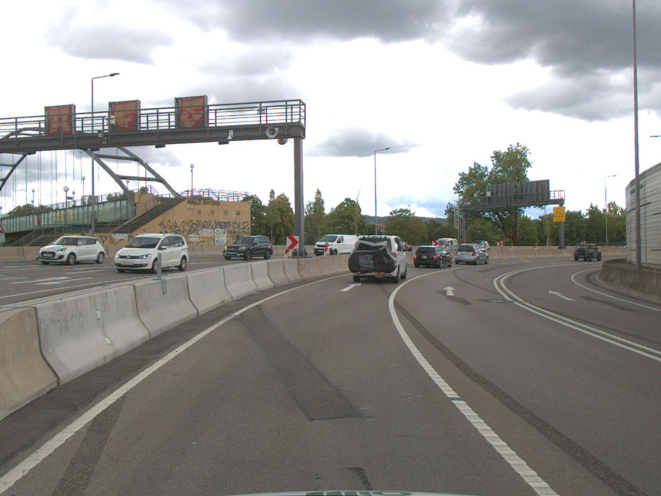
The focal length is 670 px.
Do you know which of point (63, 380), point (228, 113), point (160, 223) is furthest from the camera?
point (160, 223)

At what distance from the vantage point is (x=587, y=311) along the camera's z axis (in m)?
17.3

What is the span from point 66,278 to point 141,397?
20564 mm

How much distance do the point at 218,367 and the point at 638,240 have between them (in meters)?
24.4

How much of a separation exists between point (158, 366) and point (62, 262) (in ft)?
98.9

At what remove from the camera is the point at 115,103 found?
32.7 metres

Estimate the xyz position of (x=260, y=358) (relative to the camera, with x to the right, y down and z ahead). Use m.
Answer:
(-0.96, 1.44, 9.09)

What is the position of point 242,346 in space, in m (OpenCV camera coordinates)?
(-1.35, 1.43, 10.16)

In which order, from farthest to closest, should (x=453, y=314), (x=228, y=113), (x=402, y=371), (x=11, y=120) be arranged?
1. (x=11, y=120)
2. (x=228, y=113)
3. (x=453, y=314)
4. (x=402, y=371)

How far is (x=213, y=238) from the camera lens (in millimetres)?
58609

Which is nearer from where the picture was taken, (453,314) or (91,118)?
(453,314)

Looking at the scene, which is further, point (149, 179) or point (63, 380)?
point (149, 179)

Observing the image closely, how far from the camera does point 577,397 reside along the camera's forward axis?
7095 mm

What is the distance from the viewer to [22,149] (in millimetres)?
32677

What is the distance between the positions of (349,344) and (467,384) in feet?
10.2

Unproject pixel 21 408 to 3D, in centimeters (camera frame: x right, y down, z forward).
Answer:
(-281, 139, 604)

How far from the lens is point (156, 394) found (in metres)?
6.82

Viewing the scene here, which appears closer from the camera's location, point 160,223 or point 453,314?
point 453,314

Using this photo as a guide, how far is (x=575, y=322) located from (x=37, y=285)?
1659cm

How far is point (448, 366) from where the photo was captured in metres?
8.77

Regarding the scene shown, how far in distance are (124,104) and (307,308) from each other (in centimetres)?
2071

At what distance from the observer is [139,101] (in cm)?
3234

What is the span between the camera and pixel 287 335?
37.1ft
